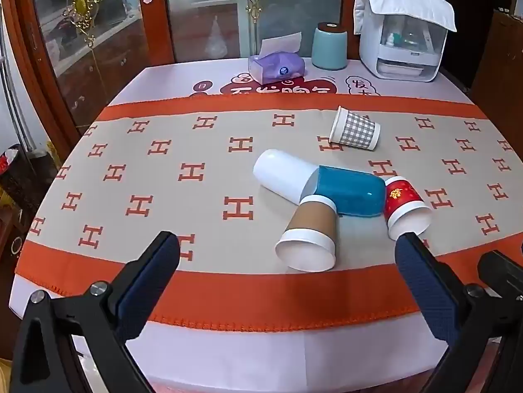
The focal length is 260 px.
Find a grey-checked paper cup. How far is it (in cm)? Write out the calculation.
Location: (354, 130)
Endpoints: (351, 147), (359, 114)
Apparent span = sqrt((359 - 351)^2 + (147 - 114)^2) = 34 px
Physical span ≈ 6.2 cm
Depth = focal length * physical span / apparent span = 260 * 6.2 / 34 = 47.4 cm
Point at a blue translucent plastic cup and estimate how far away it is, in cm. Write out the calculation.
Location: (352, 190)
Endpoints: (340, 214), (348, 169)
Apparent span = sqrt((348 - 340)^2 + (214 - 169)^2) = 46 px
Physical span ≈ 6.4 cm
Depth = focal length * physical span / apparent span = 260 * 6.4 / 46 = 36.2 cm
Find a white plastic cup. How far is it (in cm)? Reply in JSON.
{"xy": [281, 173], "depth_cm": 37.1}
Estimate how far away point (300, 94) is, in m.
0.631
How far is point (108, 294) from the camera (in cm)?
6.4
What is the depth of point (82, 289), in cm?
25.6
